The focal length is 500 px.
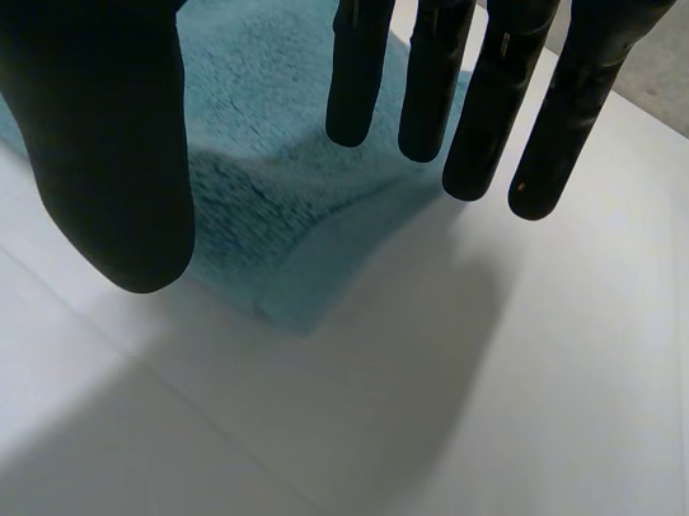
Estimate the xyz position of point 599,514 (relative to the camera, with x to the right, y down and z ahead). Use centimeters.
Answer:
(7.2, 7.2, 13.9)

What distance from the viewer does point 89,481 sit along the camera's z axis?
98 millimetres

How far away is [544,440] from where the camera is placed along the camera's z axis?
0.489 feet

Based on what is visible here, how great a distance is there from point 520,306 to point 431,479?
0.085 meters

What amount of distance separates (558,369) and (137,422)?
0.136m

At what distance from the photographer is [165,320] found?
0.413 feet

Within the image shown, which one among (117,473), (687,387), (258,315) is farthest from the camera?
(687,387)

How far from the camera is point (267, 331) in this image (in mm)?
136

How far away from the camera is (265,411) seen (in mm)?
121

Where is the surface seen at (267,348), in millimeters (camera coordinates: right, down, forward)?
(-20, 24, 133)

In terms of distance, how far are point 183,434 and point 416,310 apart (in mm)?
83

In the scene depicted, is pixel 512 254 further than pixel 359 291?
Yes

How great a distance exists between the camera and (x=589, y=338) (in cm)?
19.2

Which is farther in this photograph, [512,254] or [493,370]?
[512,254]

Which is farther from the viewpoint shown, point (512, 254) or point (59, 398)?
point (512, 254)

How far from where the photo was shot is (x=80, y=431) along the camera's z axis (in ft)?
0.339

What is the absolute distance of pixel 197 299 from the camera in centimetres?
13.3

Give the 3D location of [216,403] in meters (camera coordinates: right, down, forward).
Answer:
(-0.030, 0.034, 0.118)

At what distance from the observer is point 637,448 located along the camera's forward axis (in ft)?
0.537

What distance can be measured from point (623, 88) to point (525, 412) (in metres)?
0.480

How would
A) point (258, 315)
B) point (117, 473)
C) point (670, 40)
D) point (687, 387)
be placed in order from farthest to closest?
point (670, 40) > point (687, 387) > point (258, 315) > point (117, 473)

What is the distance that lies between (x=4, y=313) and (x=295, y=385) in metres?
0.068

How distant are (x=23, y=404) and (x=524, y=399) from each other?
0.134 meters
